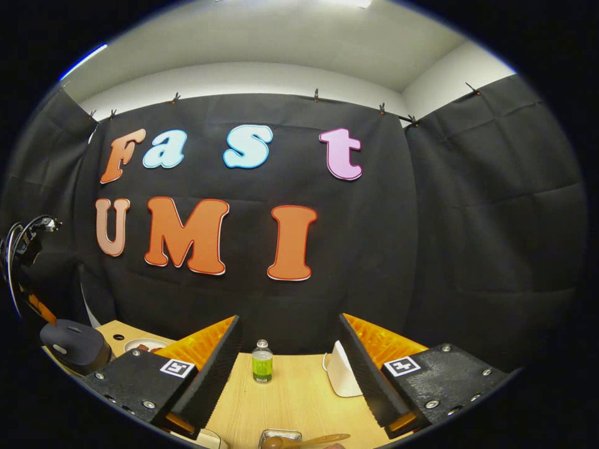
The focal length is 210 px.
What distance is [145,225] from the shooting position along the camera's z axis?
616 millimetres

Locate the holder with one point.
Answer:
(281,436)

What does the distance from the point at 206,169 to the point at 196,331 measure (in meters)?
0.728

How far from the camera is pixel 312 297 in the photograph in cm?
67.2

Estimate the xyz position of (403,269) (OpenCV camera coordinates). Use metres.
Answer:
(0.434, 0.209, 0.733)

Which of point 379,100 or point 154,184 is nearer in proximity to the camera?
point 154,184

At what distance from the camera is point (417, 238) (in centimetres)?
76.9

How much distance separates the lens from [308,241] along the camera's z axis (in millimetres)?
705

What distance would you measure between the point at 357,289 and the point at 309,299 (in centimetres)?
18.5

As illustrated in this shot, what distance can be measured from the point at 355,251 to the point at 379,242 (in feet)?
0.365

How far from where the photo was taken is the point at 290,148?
0.762m

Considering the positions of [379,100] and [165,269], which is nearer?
[165,269]

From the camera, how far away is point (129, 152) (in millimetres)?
608

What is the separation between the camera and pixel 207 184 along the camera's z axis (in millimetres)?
688

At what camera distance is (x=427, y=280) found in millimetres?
664

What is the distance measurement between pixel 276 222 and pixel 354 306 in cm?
46.7

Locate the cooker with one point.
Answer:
(75, 343)

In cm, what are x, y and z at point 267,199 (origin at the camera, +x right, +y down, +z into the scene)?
(-11.5, -10.4, 71.0)
